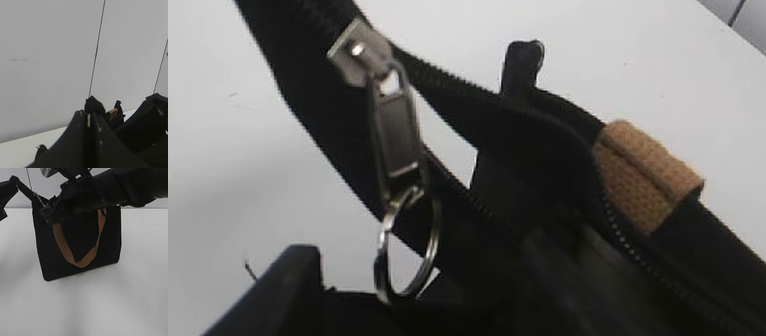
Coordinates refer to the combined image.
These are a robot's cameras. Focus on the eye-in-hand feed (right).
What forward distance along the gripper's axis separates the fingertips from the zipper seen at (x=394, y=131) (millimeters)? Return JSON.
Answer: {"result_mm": 12}
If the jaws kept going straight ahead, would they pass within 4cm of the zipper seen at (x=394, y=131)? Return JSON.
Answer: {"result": true}
